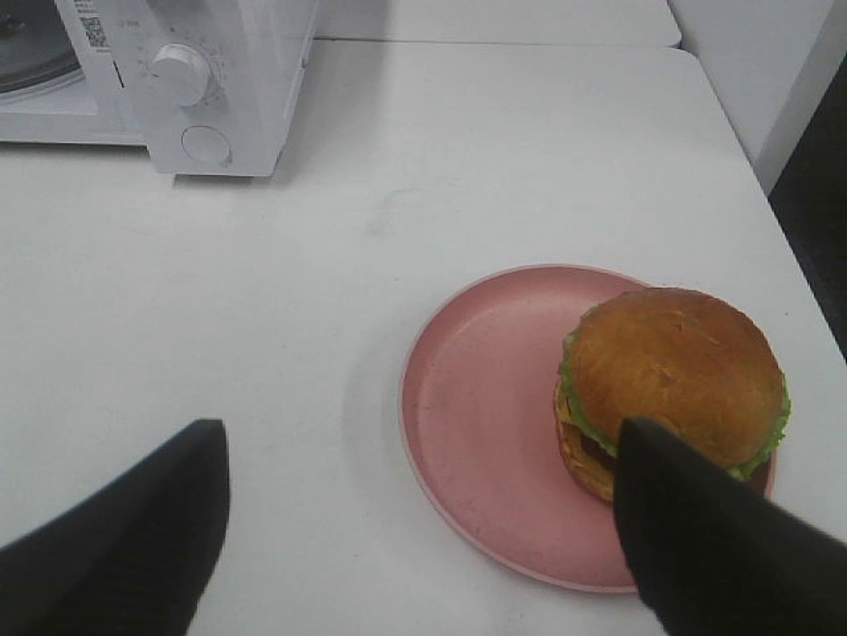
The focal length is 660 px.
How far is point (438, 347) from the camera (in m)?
0.409
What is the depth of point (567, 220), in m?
0.508
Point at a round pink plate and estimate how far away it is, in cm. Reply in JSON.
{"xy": [475, 411], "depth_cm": 38.7}
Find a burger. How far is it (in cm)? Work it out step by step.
Position in the image: (675, 371)
Endpoints: (554, 407), (781, 370)
Size in the image = √((781 - 554)² + (407 - 370)²) = 230 px
True size ≈ 10.7 cm
Depth = focal length × true size / size in the image = 660 × 10.7 / 230 = 30.7 cm
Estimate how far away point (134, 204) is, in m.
0.517
